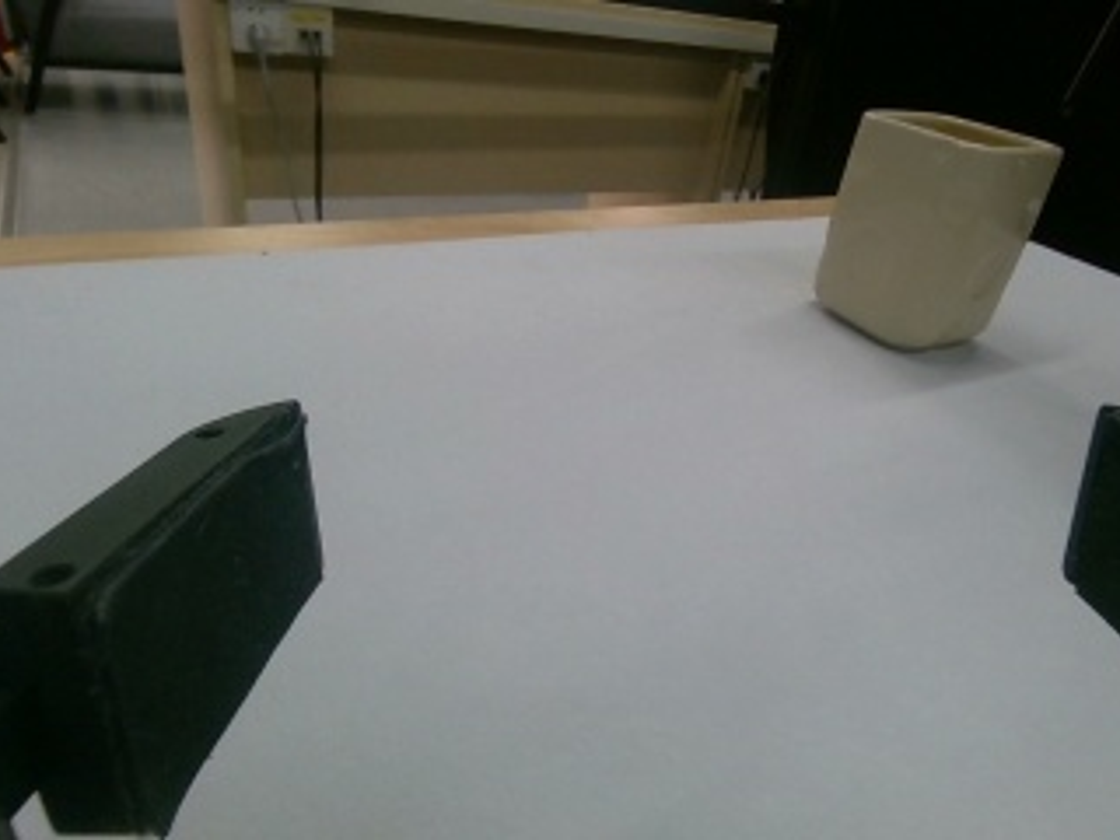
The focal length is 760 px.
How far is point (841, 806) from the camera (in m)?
0.175
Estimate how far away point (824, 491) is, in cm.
28.1
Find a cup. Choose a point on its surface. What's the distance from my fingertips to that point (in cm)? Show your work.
Where the fingertips would meet: pixel (681, 463), depth ≈ 11.2 cm
Cup: pixel (943, 187), depth ≈ 35.5 cm
Forward = object depth - fingertip depth = 35.5 - 11.2 = 24.3 cm
Right of the fingertips ≈ 14.7 cm
Down from the fingertips ≈ -11.6 cm
Straight-line distance = √(forward² + right² + down²) = √(24.3² + 14.7² + (-11.6)²) = 30.7 cm
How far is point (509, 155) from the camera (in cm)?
167.5
